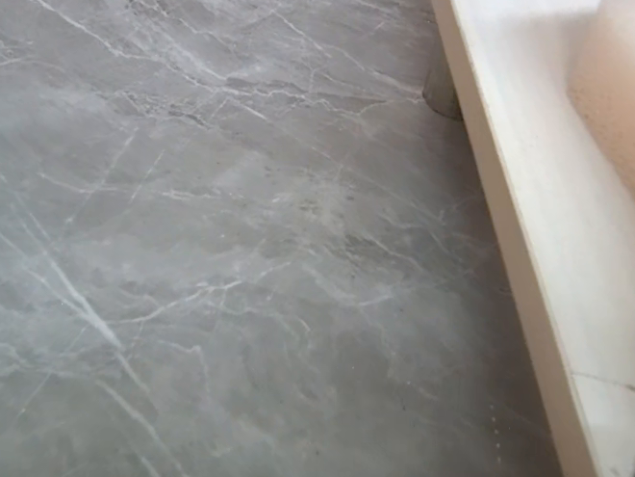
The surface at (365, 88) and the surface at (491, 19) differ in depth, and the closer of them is the surface at (491, 19).
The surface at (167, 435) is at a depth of eighteen centimetres.
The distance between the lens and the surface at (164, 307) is twenty centimetres.
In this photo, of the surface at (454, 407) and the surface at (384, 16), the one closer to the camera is the surface at (454, 407).
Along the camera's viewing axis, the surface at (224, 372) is nineteen centimetres out.
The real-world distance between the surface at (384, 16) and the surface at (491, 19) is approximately eleven centimetres.
